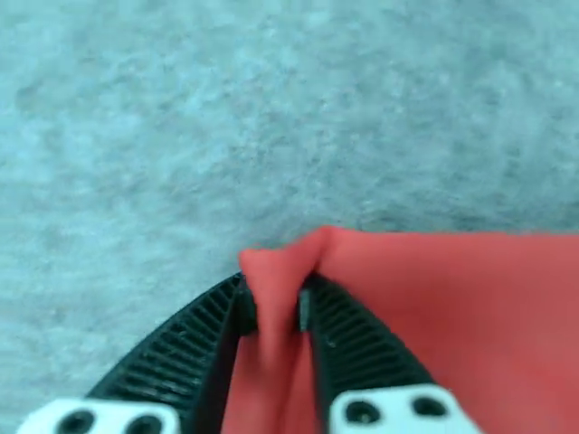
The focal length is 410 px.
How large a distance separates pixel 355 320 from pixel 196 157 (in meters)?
0.06

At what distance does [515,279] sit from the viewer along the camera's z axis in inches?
4.85

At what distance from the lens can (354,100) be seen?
0.370 feet

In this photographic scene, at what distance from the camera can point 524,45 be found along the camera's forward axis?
0.11 meters

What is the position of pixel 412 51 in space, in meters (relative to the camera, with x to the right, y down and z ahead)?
(0.036, -0.044, 0.112)

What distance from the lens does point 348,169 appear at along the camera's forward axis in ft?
0.38

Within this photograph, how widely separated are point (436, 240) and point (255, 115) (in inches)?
2.51

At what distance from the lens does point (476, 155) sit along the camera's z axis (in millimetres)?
119

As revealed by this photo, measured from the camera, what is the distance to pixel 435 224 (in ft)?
0.40

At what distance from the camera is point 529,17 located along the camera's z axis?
0.370 ft

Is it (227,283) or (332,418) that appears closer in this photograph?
(332,418)

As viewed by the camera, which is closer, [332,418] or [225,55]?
[332,418]

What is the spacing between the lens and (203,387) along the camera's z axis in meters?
0.08

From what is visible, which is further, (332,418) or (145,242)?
(145,242)

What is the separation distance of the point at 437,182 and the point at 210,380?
0.08 metres

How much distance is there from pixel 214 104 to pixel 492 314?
0.10 m

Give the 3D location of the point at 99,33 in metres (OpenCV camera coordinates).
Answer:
(-0.045, -0.045, 0.104)

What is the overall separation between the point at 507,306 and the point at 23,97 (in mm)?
147

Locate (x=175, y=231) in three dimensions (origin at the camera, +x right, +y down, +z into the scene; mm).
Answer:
(-30, 5, 116)

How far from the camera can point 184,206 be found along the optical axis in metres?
0.12

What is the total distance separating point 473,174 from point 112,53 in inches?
4.10
